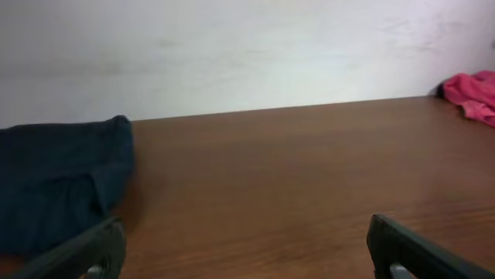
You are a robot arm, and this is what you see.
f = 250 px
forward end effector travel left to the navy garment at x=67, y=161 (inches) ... 8.5
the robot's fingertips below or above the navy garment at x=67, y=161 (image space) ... below
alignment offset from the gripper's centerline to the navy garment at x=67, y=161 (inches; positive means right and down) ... [-9.5, 4.0]
